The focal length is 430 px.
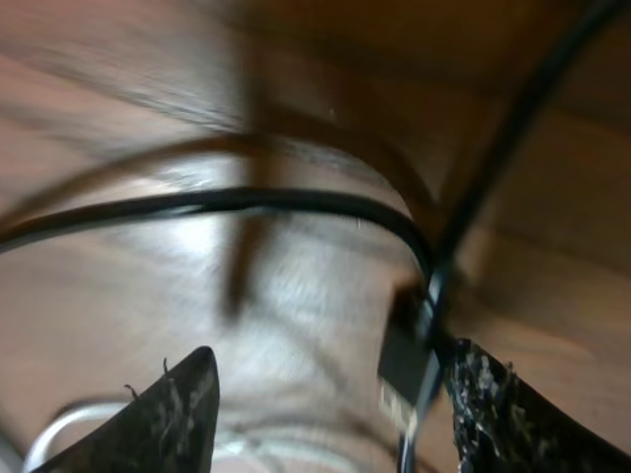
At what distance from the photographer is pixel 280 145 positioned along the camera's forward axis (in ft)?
0.255

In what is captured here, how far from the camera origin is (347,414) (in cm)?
12.0

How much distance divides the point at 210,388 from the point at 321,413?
0.154 feet

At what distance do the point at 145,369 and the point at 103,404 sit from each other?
0.023 m

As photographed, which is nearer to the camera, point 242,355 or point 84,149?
point 84,149

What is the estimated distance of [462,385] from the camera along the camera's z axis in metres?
0.079

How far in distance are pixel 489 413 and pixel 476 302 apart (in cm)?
3.2

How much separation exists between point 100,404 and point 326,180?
0.321 feet

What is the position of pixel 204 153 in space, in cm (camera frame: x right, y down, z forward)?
(-2.1, -1.6, 8.0)

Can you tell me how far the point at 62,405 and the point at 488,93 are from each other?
0.455 feet

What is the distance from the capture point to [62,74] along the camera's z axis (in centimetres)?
7.3

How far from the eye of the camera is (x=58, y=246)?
9.4 cm

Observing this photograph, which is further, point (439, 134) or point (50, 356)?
point (50, 356)

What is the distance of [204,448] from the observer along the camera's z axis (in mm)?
83

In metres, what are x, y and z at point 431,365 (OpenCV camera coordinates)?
(0.030, 0.033, 0.107)

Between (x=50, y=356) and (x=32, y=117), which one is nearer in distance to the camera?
(x=32, y=117)

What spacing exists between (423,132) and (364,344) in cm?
5.5

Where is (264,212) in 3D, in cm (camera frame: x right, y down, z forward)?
(-1.0, -0.5, 8.6)

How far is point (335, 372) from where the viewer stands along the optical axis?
111 millimetres

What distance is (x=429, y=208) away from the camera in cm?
8.3

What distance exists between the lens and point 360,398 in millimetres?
116
